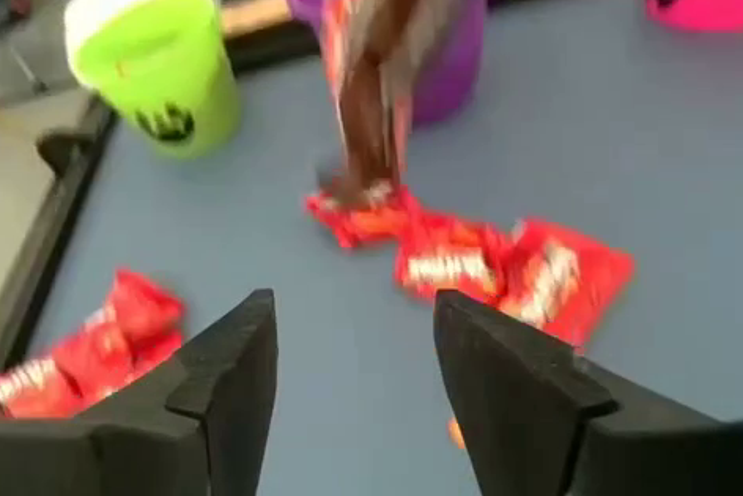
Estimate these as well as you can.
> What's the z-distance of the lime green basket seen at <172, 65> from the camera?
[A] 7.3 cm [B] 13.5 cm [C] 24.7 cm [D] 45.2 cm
[D] 45.2 cm
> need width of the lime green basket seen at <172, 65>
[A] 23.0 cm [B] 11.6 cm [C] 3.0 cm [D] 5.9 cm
[B] 11.6 cm
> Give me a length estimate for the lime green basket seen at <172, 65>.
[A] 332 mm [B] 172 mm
[B] 172 mm
